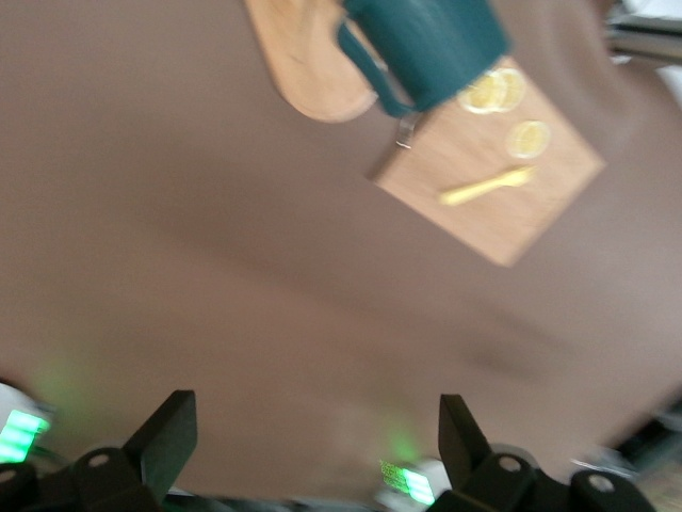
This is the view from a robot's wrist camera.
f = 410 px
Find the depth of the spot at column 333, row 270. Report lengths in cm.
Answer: Approx. 68.2cm.
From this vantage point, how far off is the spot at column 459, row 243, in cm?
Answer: Approx. 72.8cm.
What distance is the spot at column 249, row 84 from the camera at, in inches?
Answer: Approx. 19.5in.
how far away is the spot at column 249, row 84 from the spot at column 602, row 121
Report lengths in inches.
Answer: Approx. 21.9in.
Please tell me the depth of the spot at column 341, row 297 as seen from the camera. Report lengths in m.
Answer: Approx. 0.719m.
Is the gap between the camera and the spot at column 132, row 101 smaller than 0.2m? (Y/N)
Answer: N.
